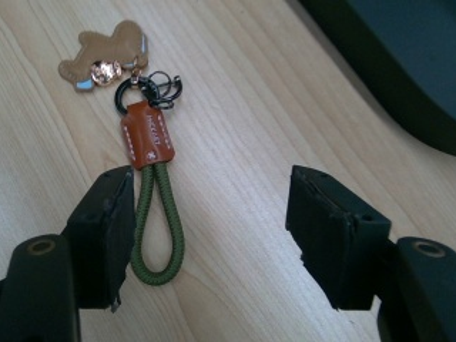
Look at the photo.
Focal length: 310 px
**How wide should I open the fingers to get around the tan leather charm at (x=150, y=150) in millimetres? A rough figure will do. Reply in plain English.**
I'd say 25 mm.

**Please tell me the depth of the tan leather charm at (x=150, y=150) as seen from the camera. Give it in millimetres. A rough figure will do. Reply in plain English.**
Depth: 175 mm.

**If you measured the tan leather charm at (x=150, y=150) with a tape, what would you get along its longest side in millimetres? A rough figure will do. Reply in plain English.**
My estimate is 38 mm.

